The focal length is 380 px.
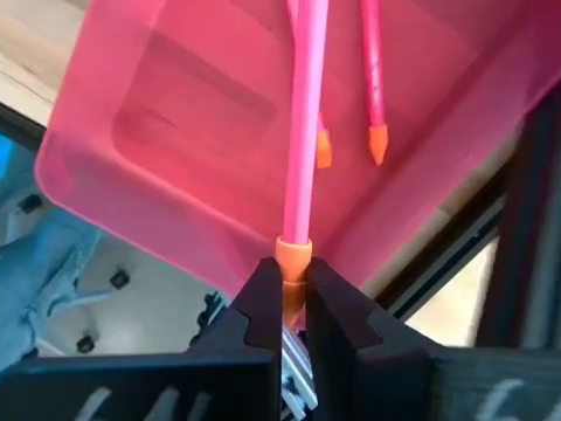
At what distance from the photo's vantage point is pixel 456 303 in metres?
0.297

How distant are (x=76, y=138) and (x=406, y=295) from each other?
0.251 m

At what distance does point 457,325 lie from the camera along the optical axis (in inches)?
12.08

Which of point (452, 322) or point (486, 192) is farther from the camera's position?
point (452, 322)

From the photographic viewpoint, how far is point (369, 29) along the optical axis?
21.4 cm

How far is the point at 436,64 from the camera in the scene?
0.225 meters

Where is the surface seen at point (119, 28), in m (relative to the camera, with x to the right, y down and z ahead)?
(-0.094, -0.107, 0.216)

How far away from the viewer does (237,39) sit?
0.728 feet

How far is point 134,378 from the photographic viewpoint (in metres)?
0.035

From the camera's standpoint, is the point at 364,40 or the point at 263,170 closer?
the point at 364,40

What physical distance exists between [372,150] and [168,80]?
136 mm

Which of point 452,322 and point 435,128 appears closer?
point 435,128

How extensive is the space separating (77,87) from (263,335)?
7.44 inches

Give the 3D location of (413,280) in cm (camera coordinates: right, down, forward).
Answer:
(9.7, 5.1, 28.5)

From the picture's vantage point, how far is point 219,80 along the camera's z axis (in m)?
0.233

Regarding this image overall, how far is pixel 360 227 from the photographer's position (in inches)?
10.35

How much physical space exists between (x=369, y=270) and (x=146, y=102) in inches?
6.89
